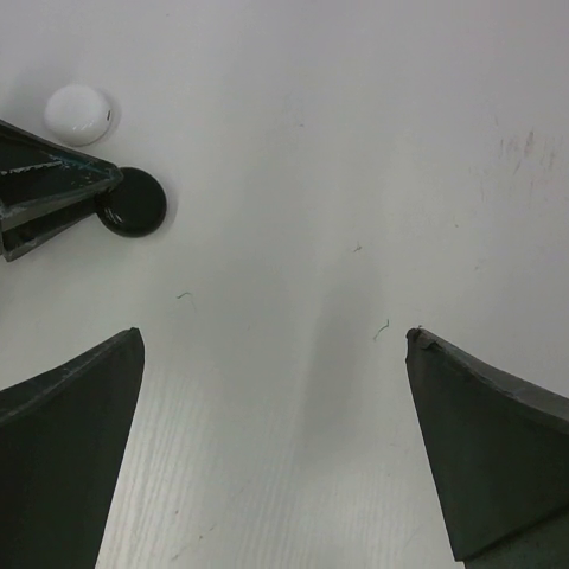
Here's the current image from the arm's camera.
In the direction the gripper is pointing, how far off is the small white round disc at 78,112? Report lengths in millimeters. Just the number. 235
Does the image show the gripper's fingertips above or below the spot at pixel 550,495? above
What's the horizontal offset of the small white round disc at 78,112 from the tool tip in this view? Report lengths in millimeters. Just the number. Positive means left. 147
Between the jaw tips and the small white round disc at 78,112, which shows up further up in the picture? the small white round disc at 78,112
